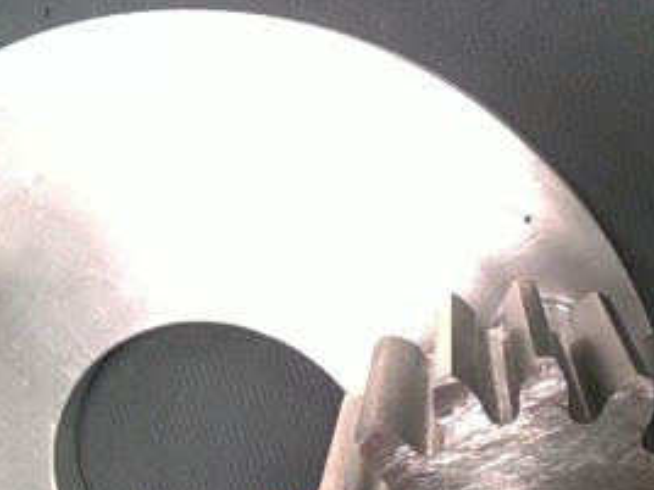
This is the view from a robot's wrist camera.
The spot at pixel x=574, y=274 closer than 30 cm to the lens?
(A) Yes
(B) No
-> A
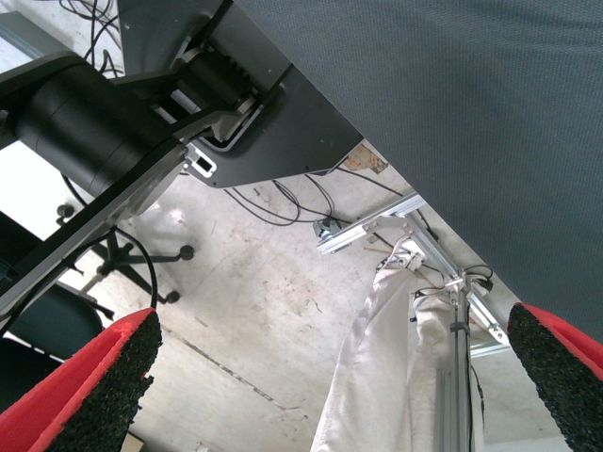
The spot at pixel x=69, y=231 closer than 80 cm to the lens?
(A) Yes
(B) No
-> A
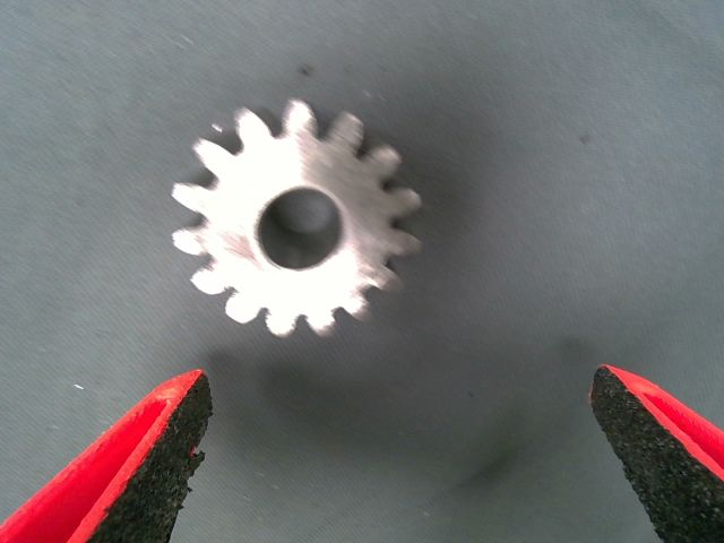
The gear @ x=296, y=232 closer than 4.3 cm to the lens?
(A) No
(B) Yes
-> A
